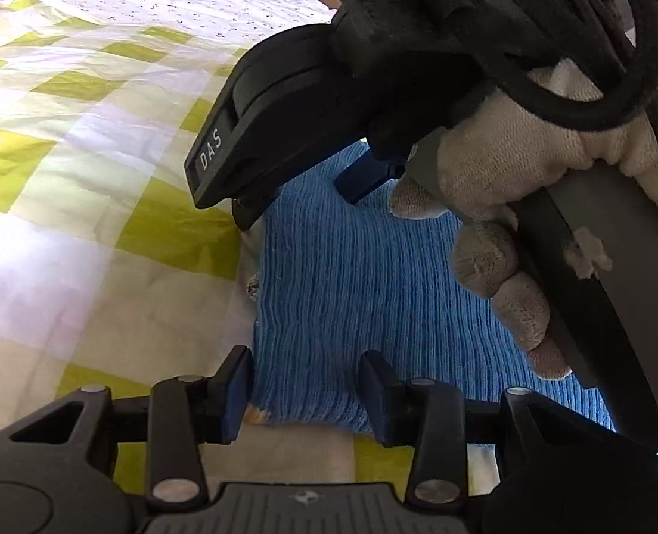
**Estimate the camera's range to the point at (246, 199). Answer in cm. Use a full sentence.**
Seen from the camera, the point at (246, 199) lies at a depth of 17.4 centimetres.

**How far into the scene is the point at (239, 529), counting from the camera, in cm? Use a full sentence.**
The point at (239, 529) is at a depth of 5.2 centimetres.

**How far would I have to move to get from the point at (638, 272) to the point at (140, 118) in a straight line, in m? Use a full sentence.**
Between the point at (638, 272) and the point at (140, 118), the distance is 0.266 metres.

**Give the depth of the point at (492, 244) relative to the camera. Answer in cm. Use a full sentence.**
The range from the camera to the point at (492, 244) is 10.3 centimetres.

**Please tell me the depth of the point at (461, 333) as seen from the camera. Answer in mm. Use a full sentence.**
In this image, the depth of the point at (461, 333) is roughly 173 millimetres.

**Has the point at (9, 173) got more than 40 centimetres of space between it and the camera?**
Nope.

